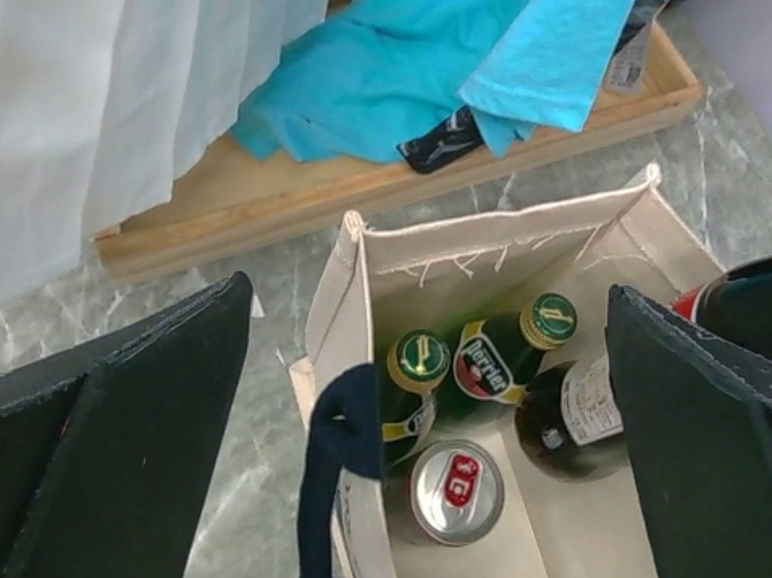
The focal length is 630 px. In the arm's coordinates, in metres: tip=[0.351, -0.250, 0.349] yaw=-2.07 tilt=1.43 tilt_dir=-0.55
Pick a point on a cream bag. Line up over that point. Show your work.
Cream bag: at (567, 544)
Spot straight below the gripper: (366, 384)
Error right in the picture ≈ 0.182 m
Error up in the picture ≈ -0.029 m
Picture right, in the arm's axes = (cos(yaw), sin(yaw)) = (cos(-2.07), sin(-2.07)) = (-0.479, -0.878)
Picture up, in the arm's axes = (-sin(yaw), cos(yaw)) = (0.878, -0.479)
Move = error right * picture right + error up * picture up = 0.182 * (-0.479, -0.878) + (-0.029) * (0.878, -0.479) = (-0.113, -0.146) m
Target = tip + move = (0.351, -0.250) + (-0.113, -0.146) = (0.238, -0.396) m
Length of the move = sqrt((-0.113)^2 + (-0.146)^2) = 0.185 m
Already lined up (within 0.02 m)? 0.185 >= 0.02, so no
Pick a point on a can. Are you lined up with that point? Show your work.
Can: at (448, 501)
Spot straight below the gripper: (366, 384)
Error right in the picture ≈ 0.067 m
Error up in the picture ≈ -0.018 m
Picture right, in the arm's axes = (cos(yaw), sin(yaw)) = (cos(-2.07), sin(-2.07)) = (-0.479, -0.878)
Picture up, in the arm's axes = (-sin(yaw), cos(yaw)) = (0.878, -0.479)
Move = error right * picture right + error up * picture up = 0.067 * (-0.479, -0.878) + (-0.018) * (0.878, -0.479) = (-0.048, -0.050) m
Target = tip + move = (0.351, -0.250) + (-0.048, -0.050) = (0.303, -0.300) m
Length of the move = sqrt((-0.048)^2 + (-0.050)^2) = 0.069 m
Lined up (within 0.02 m)? 0.069 >= 0.02, so no
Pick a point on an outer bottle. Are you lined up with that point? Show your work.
Outer bottle: at (498, 354)
Spot straight below the gripper: (366, 384)
Error right in the picture ≈ 0.091 m
Error up in the picture ≈ 0.058 m
Picture right, in the arm's axes = (cos(yaw), sin(yaw)) = (cos(-2.07), sin(-2.07)) = (-0.479, -0.878)
Picture up, in the arm's axes = (-sin(yaw), cos(yaw)) = (0.878, -0.479)
Move = error right * picture right + error up * picture up = 0.091 * (-0.479, -0.878) + 0.058 * (0.878, -0.479) = (0.007, -0.108) m
Target = tip + move = (0.351, -0.250) + (0.007, -0.108) = (0.358, -0.358) m
Length of the move = sqrt(0.007^2 + (-0.108)^2) = 0.108 m
Lined up (within 0.02 m)? 0.108 >= 0.02, so no
